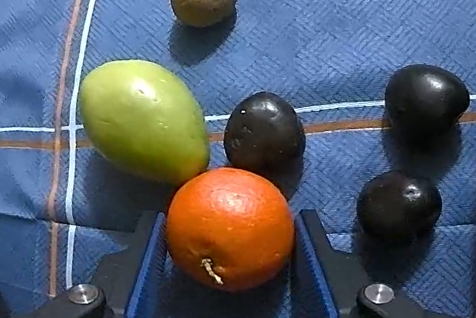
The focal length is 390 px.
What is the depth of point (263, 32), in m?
0.15
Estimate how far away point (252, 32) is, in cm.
15.4
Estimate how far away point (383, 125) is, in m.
0.13
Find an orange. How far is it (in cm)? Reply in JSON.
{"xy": [229, 233], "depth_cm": 10.4}
